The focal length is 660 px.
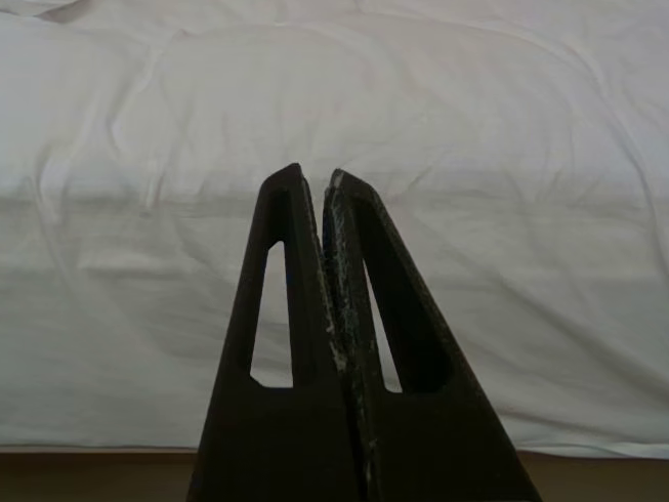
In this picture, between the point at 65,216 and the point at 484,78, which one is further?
the point at 484,78

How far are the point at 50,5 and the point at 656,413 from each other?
0.530m

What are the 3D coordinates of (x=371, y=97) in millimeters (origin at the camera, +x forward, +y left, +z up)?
(410, -21, 95)

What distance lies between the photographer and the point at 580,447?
0.520m

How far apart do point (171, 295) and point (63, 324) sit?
79 mm

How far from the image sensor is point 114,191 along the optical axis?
1.263 feet

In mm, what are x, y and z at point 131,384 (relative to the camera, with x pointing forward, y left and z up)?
(457, 143, -93)

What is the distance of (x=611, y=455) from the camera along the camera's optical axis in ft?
1.719

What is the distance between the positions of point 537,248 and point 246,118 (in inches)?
7.63

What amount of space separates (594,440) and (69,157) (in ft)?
1.382

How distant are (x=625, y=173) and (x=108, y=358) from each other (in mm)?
349

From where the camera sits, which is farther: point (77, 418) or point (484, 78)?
point (77, 418)

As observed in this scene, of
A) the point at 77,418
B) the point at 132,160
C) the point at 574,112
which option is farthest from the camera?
the point at 77,418

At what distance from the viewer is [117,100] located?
1.345 feet

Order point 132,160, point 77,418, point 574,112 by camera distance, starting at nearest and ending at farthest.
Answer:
point 132,160
point 574,112
point 77,418

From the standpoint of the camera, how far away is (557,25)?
494 millimetres

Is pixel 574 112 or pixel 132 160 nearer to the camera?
pixel 132 160

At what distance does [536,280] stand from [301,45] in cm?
21.7

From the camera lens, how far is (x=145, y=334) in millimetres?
434

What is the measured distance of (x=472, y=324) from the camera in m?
0.441

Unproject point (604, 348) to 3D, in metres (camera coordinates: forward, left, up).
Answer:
(0.455, -0.175, -0.063)

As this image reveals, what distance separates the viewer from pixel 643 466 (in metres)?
0.574

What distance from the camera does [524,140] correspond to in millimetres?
406
